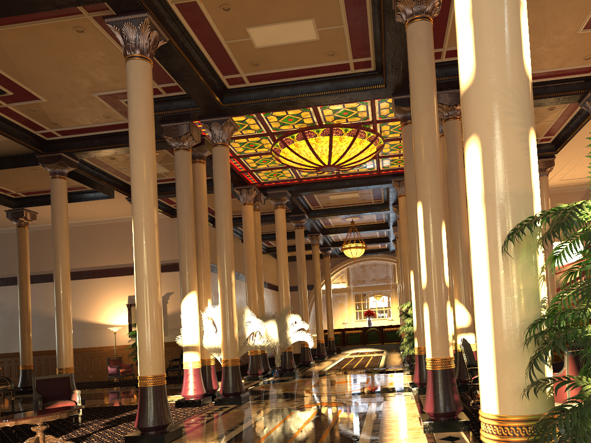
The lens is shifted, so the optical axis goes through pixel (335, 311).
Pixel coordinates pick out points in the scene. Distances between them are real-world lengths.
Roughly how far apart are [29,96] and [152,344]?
20.5ft

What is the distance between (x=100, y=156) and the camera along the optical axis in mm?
11975

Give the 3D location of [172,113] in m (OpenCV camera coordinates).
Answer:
(-3.31, -3.96, 10.05)

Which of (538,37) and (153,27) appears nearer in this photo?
(153,27)

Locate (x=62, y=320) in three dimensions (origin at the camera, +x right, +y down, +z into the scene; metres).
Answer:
(-6.29, 0.22, 11.57)

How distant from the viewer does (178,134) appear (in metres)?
10.4

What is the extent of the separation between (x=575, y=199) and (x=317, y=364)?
1199 cm

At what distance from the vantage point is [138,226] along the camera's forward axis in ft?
22.7

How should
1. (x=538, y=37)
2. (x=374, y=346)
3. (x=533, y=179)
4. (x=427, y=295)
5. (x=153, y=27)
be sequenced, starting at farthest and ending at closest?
(x=374, y=346), (x=538, y=37), (x=153, y=27), (x=427, y=295), (x=533, y=179)

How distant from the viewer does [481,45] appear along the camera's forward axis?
243 cm

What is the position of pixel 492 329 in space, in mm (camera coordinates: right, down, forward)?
(756, 88, 2412)

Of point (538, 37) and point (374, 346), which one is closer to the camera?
point (538, 37)

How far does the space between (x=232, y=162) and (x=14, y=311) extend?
12228 mm

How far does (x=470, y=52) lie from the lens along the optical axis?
247 cm

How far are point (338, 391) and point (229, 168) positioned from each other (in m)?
5.35

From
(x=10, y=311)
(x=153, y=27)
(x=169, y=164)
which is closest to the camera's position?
(x=153, y=27)

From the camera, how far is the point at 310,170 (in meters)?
13.3

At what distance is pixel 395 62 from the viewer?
8644 millimetres

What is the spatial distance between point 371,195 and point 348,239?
8.71 meters

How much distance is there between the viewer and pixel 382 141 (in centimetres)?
1283

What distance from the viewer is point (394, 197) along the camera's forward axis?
58.4 ft

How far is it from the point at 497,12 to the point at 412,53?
463 centimetres
